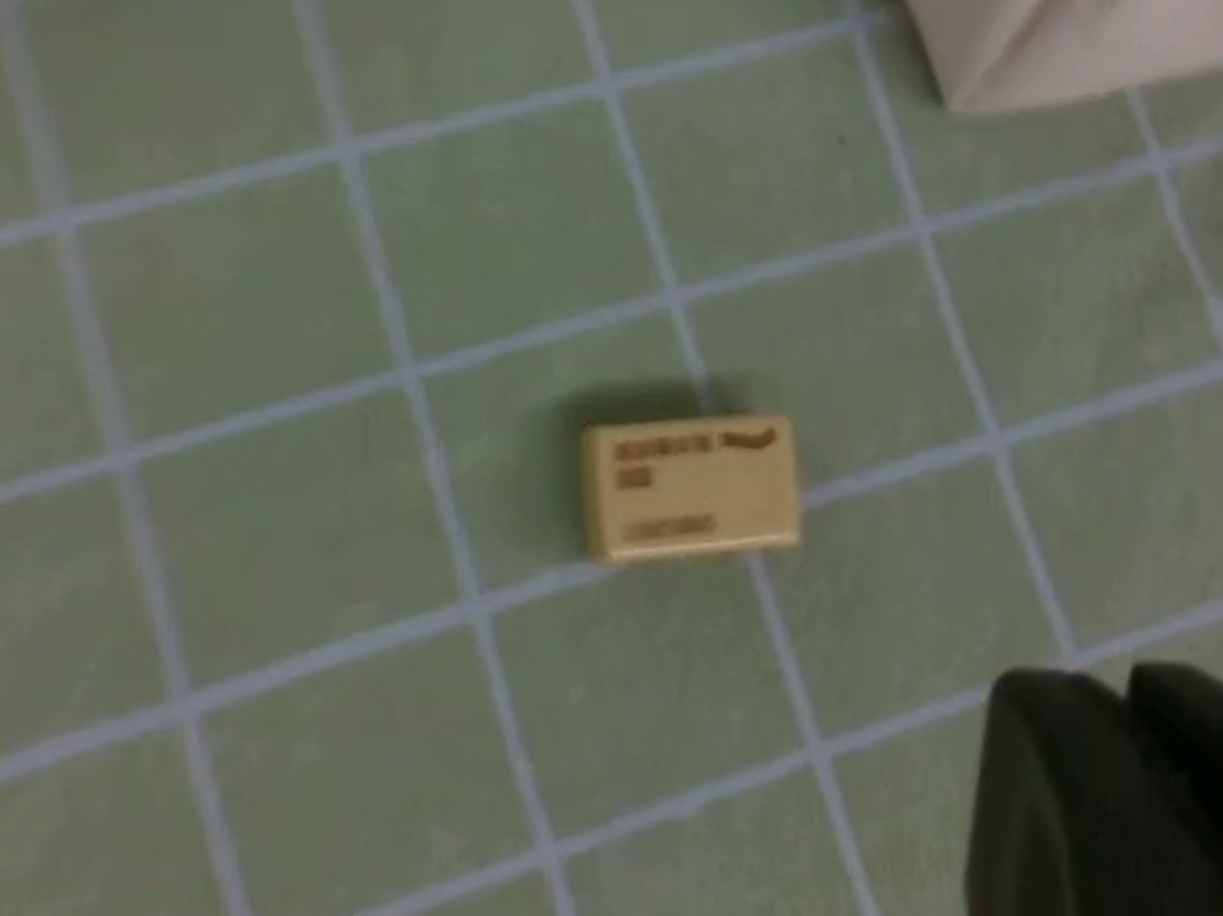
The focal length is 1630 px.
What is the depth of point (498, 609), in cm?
27.0
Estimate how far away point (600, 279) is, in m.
0.286
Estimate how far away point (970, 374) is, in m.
0.294
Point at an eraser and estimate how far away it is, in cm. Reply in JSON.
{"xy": [678, 490], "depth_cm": 26.7}
